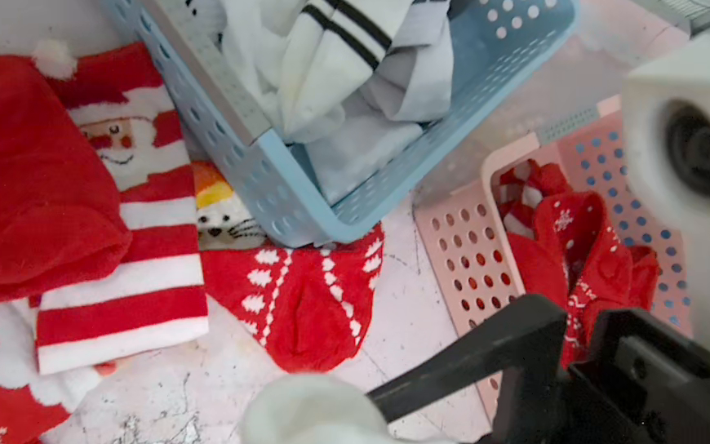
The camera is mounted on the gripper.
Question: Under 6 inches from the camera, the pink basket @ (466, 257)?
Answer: no

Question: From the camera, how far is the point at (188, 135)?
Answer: 12.8 inches

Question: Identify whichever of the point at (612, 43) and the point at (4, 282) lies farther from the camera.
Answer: the point at (612, 43)

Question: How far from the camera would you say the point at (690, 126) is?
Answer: 4.2 inches

